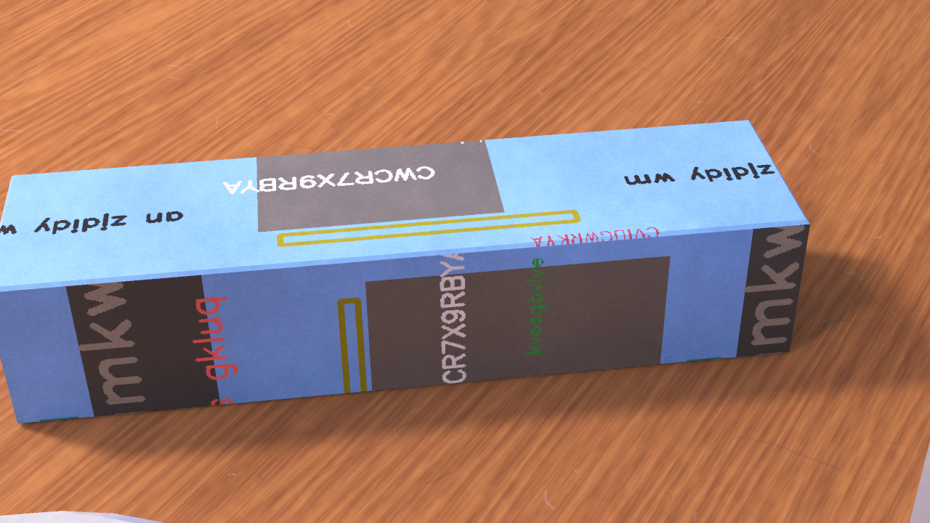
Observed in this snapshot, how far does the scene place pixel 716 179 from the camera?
33.1 centimetres

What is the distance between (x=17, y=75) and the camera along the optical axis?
1.500 ft

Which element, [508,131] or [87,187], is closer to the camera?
[87,187]

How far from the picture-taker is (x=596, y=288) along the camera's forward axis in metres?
0.32

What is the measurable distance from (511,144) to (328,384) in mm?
74

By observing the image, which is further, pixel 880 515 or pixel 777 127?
pixel 777 127

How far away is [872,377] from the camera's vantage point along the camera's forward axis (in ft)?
1.09

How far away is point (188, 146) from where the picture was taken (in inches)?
16.55

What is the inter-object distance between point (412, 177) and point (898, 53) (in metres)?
0.21

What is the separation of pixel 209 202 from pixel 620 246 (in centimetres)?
9.5

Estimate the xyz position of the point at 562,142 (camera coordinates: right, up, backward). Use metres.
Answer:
(0.024, 0.029, -0.345)

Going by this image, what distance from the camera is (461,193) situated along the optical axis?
327mm

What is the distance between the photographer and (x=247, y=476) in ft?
1.01

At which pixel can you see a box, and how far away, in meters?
[393, 268], 0.309 meters

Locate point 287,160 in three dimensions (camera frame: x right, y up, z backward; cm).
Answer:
(-4.3, 2.4, -34.0)

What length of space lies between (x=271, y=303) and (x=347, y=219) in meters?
0.03

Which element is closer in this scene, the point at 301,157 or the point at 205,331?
the point at 205,331

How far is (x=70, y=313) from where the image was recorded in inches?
12.01
